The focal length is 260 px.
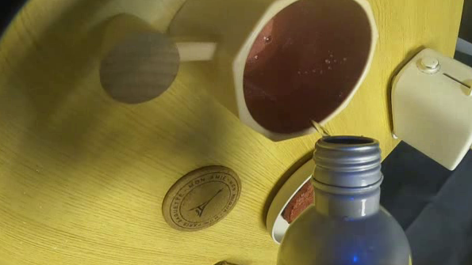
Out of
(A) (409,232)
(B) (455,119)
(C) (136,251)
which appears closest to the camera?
(C) (136,251)

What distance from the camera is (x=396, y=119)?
0.418 meters

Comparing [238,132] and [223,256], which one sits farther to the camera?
[223,256]

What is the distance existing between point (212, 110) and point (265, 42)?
3.13 inches

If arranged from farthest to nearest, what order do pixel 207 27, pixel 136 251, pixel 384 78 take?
pixel 384 78 > pixel 136 251 > pixel 207 27

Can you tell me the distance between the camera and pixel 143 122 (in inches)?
7.89

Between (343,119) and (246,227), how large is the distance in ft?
0.739

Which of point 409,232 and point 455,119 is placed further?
point 409,232

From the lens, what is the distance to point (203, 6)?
12.9 cm

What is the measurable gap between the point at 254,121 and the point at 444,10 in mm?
477

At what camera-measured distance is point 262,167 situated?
1.000ft

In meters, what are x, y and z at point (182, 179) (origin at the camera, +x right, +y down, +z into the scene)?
(-0.054, 0.048, 0.246)

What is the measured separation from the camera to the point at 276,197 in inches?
13.20

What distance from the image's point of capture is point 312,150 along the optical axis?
342 mm

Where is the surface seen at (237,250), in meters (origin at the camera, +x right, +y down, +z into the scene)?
(-0.010, 0.202, 0.365)

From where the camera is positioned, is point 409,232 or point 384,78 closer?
point 384,78

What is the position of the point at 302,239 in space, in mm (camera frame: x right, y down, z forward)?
(24, 49, 92)

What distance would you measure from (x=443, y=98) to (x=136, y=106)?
0.384 meters

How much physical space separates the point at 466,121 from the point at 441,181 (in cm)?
38.5

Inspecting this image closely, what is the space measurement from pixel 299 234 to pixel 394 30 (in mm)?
341

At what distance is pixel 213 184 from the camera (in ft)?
0.888

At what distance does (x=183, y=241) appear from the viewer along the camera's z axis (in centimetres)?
29.0

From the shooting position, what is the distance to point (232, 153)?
0.269 m
